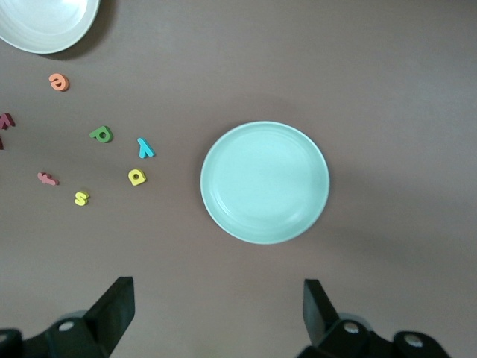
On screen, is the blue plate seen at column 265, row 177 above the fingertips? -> yes
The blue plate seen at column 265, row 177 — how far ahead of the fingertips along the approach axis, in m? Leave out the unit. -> 0.309
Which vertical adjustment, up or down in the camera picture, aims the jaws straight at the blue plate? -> up
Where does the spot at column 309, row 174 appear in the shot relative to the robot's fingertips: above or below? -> above
